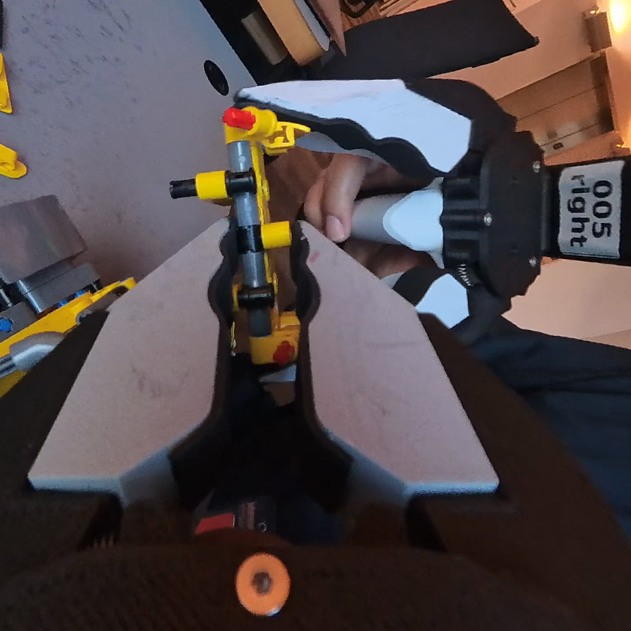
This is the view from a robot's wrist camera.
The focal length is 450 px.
**Question:** Depth reading at the grey table at pixel <88, 54>? Answer in centimeters. Digits only.
**Answer:** 26.5

**Question:** Depth reading at the spot at pixel <285, 525>? Answer in centimeters. Digits only.
**Answer:** 32.0

**Question:** Depth reading at the spot at pixel <389, 138>? Answer in centimeters. Digits only.
**Answer:** 16.2

**Question:** Depth reading at the spot at pixel <371, 435>? Answer in centimeters. Digits only.
**Answer:** 7.4

**Question:** Depth reading at the spot at pixel <160, 422>? Answer in centimeters. Digits only.
**Answer:** 7.2

**Question:** Depth reading at the spot at pixel <447, 461>? Answer in centimeters. Digits only.
**Answer:** 7.2

**Question:** Looking at this photo, what's the depth of the spot at pixel <483, 420>? Answer in centimeters. Digits only.
**Answer:** 7.8

**Question:** i need the depth for the spot at pixel <397, 75>
Answer in centimeters. Digits only.
**Answer:** 93.3

